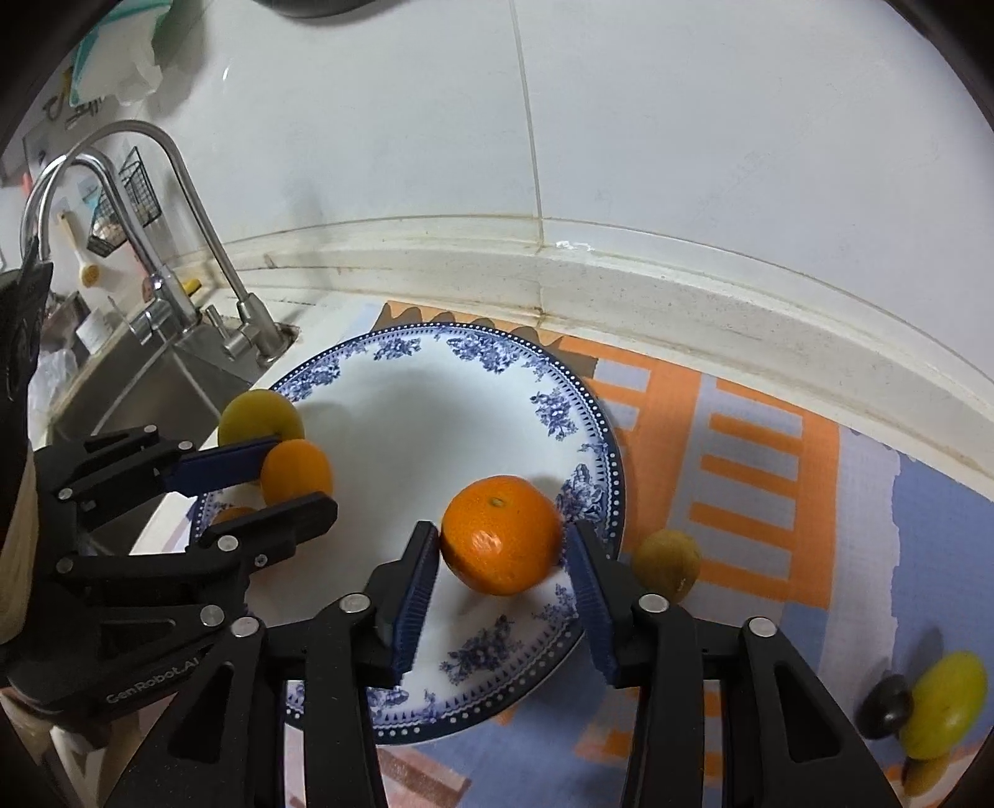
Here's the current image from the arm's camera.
If a bug swapped left and right in a detector, which object would it wrongly call the left one, the yellow fruit at x=256, y=413 or the small orange fruit at x=502, y=531?
Answer: the small orange fruit
Swinging the camera right or left: which one points it more at the yellow fruit at x=256, y=413?
Answer: left
